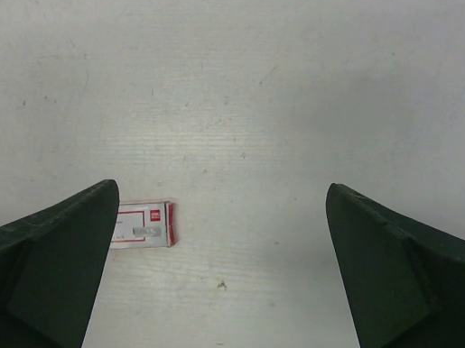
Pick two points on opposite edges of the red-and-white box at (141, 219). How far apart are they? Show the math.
Real span ~ 3.8 cm
Endpoints: (141, 203), (143, 247)
Span in the image = sqrt((143 - 141)**2 + (247 - 203)**2) = 44 px
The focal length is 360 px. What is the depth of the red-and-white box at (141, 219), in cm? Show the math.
Distance = focal length * real span / span in the image = 360 * 3.8 / 44 = 31.1 cm
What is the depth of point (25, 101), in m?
0.349
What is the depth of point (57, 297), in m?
0.096
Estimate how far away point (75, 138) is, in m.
0.338
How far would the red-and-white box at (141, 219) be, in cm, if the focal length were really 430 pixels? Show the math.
Distance = focal length * real span / span in the image = 430 * 3.8 / 44 = 37.1 cm
